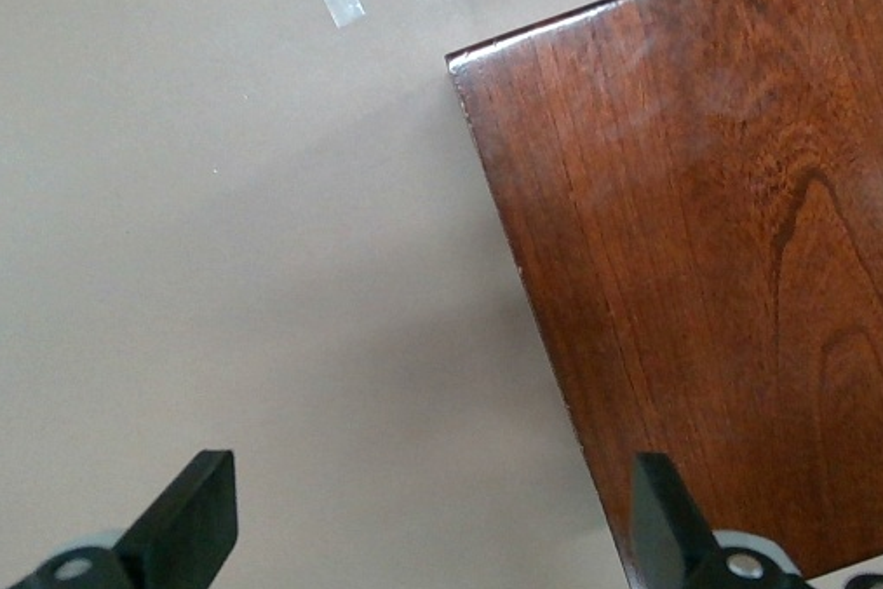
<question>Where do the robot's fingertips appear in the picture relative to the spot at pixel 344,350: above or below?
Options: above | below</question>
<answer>below</answer>
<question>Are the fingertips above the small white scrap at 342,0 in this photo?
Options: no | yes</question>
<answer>no</answer>
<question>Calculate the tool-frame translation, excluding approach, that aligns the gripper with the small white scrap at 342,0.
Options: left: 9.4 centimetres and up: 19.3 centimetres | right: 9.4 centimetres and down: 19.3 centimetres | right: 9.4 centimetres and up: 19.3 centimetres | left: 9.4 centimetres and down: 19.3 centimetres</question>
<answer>left: 9.4 centimetres and up: 19.3 centimetres</answer>
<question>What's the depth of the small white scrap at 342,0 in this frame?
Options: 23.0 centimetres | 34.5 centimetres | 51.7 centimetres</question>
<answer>51.7 centimetres</answer>
